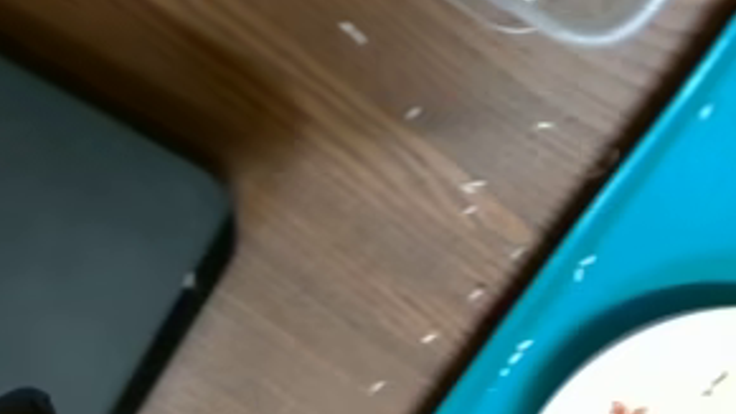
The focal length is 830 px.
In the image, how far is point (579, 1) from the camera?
0.300 metres

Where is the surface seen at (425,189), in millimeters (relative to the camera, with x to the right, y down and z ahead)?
(23, -7, 325)

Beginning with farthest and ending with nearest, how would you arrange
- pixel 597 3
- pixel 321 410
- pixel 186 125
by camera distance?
1. pixel 321 410
2. pixel 186 125
3. pixel 597 3

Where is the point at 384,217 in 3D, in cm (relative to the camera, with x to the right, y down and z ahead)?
(0.7, 0.4, 32.9)

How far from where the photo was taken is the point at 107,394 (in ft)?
1.155

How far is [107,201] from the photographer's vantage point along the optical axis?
1.073 ft

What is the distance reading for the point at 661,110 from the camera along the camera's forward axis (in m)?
0.312

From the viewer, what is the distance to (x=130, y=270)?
1.100 feet

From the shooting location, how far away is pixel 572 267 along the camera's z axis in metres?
0.328

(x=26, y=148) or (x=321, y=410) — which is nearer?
(x=26, y=148)

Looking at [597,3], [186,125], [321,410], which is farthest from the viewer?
[321,410]

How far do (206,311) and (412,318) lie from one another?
8.2 cm

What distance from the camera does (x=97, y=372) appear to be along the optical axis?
1.145 feet

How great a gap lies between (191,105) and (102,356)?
10.9 cm

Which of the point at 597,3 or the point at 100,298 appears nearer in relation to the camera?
the point at 597,3

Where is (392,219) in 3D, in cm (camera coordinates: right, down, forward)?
(1.0, 0.5, 32.9)

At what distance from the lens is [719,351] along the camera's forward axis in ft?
1.067

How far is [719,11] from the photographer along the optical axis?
300 millimetres

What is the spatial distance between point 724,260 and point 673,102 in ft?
0.244

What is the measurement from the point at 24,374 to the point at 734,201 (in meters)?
0.292

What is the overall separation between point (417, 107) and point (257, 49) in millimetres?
64

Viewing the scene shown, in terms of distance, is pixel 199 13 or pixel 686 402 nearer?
pixel 199 13

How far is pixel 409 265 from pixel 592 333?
0.264 ft
